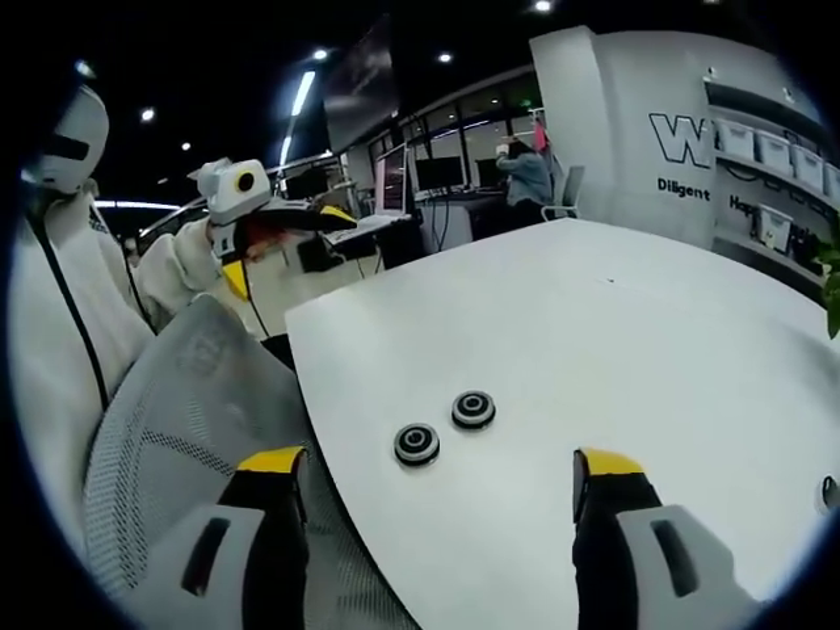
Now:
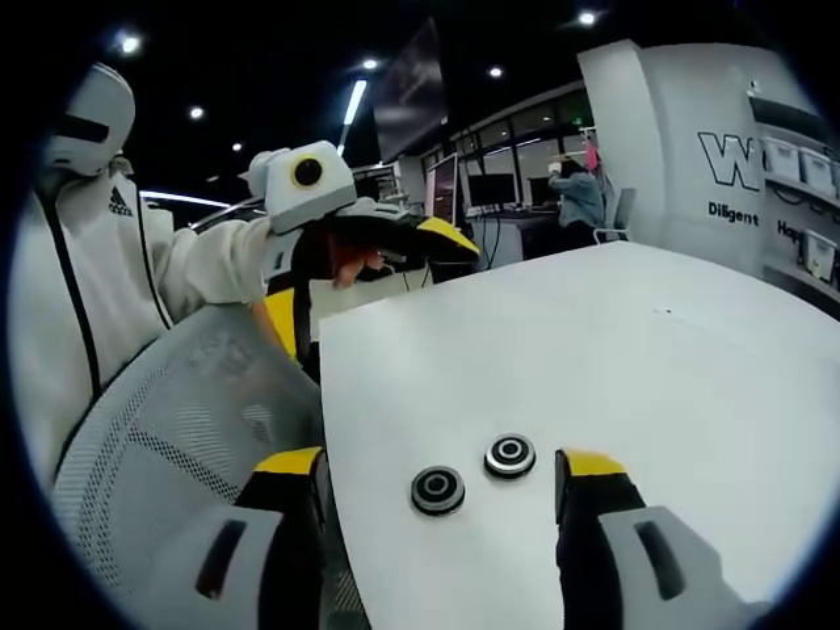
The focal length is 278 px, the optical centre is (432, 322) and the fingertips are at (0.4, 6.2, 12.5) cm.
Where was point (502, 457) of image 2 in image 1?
[466, 410]
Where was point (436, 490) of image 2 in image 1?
[415, 442]
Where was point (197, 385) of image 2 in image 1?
[191, 380]
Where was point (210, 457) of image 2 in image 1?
[214, 444]
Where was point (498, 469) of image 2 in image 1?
[464, 420]
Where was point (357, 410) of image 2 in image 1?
[333, 386]
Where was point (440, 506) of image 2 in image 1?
[420, 456]
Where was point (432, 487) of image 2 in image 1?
[411, 441]
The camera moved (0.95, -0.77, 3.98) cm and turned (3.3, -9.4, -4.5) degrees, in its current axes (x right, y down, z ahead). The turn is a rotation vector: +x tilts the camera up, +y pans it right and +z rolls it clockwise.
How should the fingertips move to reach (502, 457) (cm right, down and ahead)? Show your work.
Same point in image 1: (466, 410)
Lens distortion: too large to triangulate
Depth by eye ≈ 20.1 cm
Right of the camera ≈ 5.6 cm
Down from the camera ≈ 10.9 cm
Offset = (right, down, depth) − fingertips = (5.6, 10.9, 20.1) − (0.4, 6.2, 12.5) = (5.2, 4.7, 7.6) cm
If I closed now, would that point be between the fingertips? no
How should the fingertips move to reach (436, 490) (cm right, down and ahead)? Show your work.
Same point in image 1: (415, 442)
Lens distortion: too large to triangulate
Depth by eye ≈ 18.3 cm
Right of the camera ≈ 0.3 cm
Down from the camera ≈ 12.7 cm
Offset = (right, down, depth) − fingertips = (0.3, 12.7, 18.3) − (0.4, 6.2, 12.5) = (-0.1, 6.5, 5.8) cm
If I closed now, would that point be between the fingertips? no
